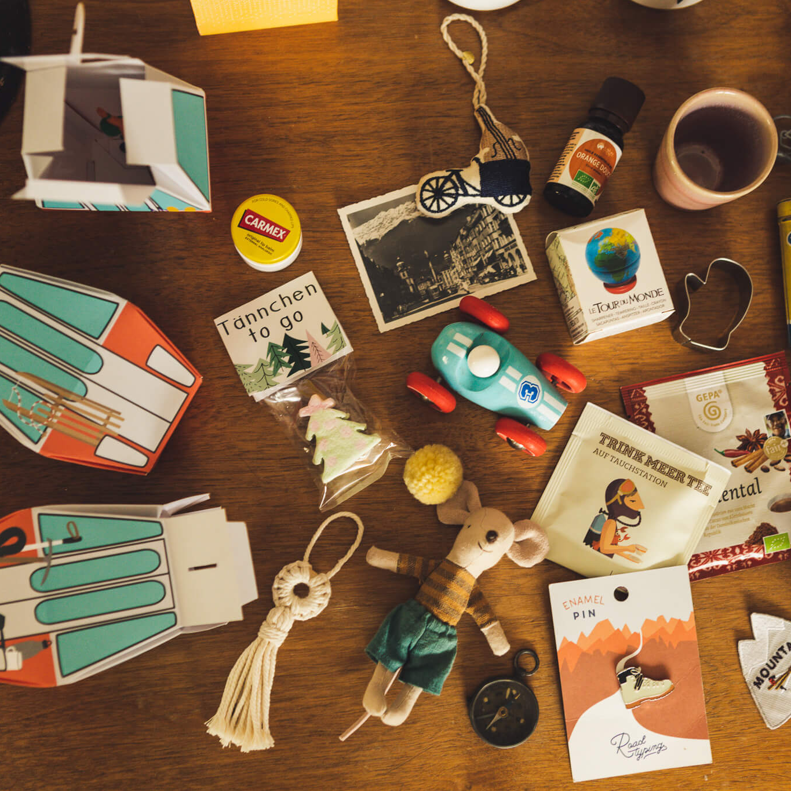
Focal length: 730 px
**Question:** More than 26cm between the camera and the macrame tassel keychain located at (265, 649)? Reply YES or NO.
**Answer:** YES

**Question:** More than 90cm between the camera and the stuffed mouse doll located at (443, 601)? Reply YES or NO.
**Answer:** NO

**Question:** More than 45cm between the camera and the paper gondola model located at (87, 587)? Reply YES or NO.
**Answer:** NO

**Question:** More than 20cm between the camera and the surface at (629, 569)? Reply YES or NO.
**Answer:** YES

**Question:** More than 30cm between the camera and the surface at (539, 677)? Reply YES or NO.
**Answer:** YES

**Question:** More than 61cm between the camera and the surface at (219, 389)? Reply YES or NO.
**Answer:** NO

